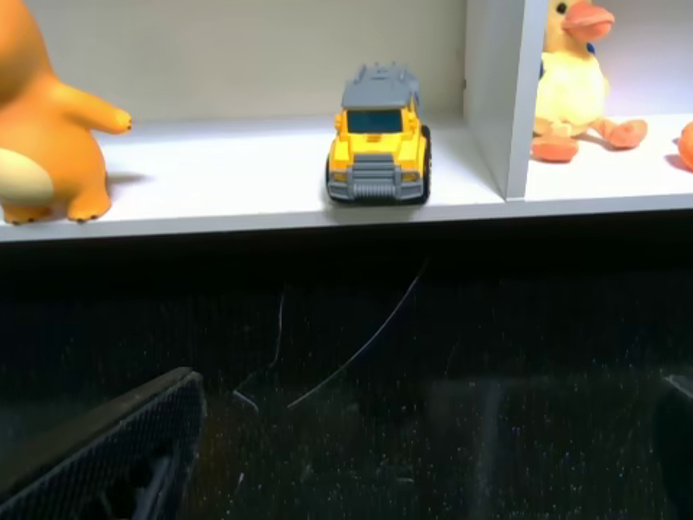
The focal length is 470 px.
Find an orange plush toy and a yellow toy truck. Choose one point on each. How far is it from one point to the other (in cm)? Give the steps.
Orange plush toy: pixel (28, 117), depth ≈ 25.2 cm
Yellow toy truck: pixel (377, 166), depth ≈ 26.5 cm
Offset in the image plane ≈ 19.1 cm
Depth offset = 26.5 - 25.2 = 1.3 cm
Total distance = √(offset in the image plane² + depth offset²) = √(19.1² + 1.3²) = 19.1 cm
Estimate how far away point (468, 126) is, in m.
0.41
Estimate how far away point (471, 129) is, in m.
0.40
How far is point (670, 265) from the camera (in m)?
0.41
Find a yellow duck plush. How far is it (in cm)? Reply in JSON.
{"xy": [573, 87], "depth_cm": 34.0}
